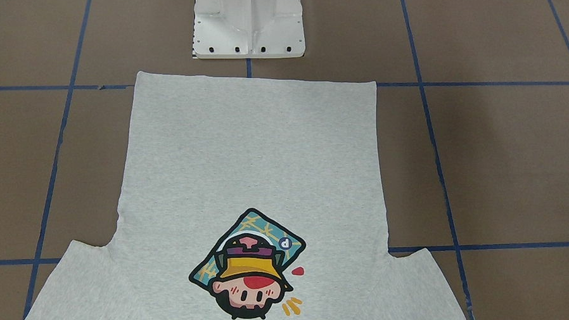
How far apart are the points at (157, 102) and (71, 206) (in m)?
0.287
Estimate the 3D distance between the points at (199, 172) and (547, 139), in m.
0.768
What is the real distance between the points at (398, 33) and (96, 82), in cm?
72.8
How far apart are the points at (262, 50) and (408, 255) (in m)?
0.569
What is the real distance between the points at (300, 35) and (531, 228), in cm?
66.9
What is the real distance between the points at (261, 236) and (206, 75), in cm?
41.4
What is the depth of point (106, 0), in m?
1.087
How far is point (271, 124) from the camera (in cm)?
96.1
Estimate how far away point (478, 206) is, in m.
0.902
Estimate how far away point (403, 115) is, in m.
0.986
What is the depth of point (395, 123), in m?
0.975
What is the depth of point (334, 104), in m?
0.982
